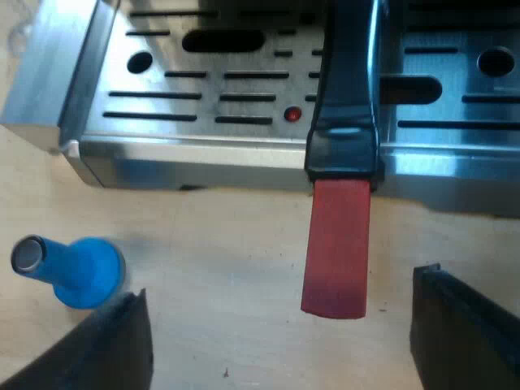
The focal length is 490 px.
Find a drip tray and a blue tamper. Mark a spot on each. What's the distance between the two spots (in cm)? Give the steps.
Drip tray: at (203, 97), depth ≈ 31.5 cm
Blue tamper: at (73, 268), depth ≈ 31.6 cm
Difference across the image ≈ 13.6 cm
Depth difference = 31.6 - 31.5 = 0.1 cm
Straight-line distance = √(difference across the image² + depth difference²) = √(13.6² + 0.1²) = 13.6 cm
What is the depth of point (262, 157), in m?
0.30
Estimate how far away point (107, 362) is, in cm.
9.1
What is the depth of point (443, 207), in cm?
29.6
